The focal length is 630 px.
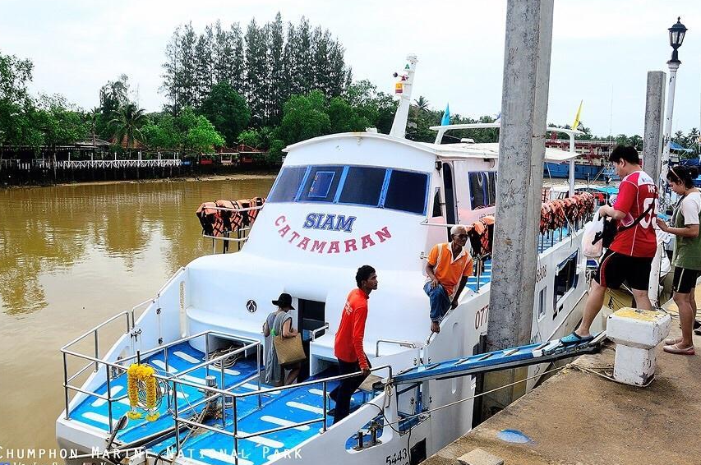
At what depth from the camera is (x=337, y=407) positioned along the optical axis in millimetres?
5392

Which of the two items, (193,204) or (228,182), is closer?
(193,204)

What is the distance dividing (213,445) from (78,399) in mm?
1574

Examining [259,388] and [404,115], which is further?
[404,115]

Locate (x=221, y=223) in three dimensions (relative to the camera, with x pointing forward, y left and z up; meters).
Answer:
(8.60, 1.75, 0.13)

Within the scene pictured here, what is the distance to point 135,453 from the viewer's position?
4941 mm

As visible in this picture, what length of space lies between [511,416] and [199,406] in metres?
2.90

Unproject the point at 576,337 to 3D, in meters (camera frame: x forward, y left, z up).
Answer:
(5.32, -1.94, -0.90)

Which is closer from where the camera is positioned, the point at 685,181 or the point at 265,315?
the point at 685,181

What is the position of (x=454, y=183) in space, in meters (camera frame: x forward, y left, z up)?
(8.14, -1.36, 0.64)

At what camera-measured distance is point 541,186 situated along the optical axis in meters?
6.15

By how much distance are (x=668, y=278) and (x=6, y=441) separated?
15571mm

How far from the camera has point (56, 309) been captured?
581 inches

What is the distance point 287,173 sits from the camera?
27.3 feet

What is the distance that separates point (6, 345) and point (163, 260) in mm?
8077

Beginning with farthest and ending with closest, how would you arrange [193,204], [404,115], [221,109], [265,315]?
[221,109] > [193,204] > [404,115] > [265,315]

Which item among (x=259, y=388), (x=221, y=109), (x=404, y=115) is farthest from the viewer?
(x=221, y=109)

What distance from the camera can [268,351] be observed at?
6167 mm

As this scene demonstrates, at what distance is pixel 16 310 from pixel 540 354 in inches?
523

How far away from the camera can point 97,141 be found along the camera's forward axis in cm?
5213

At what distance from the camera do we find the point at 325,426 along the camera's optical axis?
4937 mm

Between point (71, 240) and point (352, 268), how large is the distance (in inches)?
764

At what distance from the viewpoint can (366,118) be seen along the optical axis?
5655 cm
